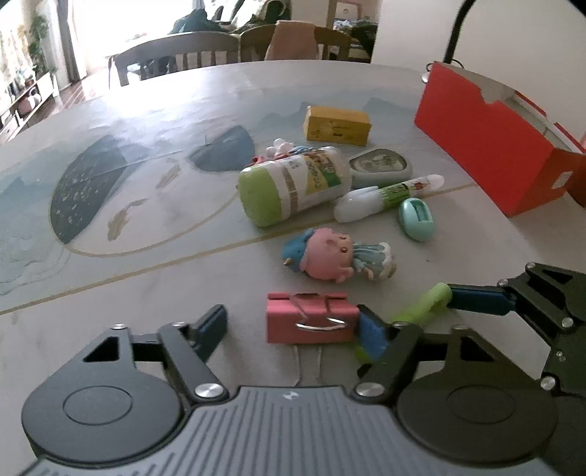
Input: Nudging the teal oval sharpener so it sits nearer the image's vertical centre line means moving it which way, left or right?
Output: Left
Input: From the camera's viewpoint, would 'go right of the green-capped bottle located at (293, 187)' be a good hint for finding the teal oval sharpener?
Output: Yes
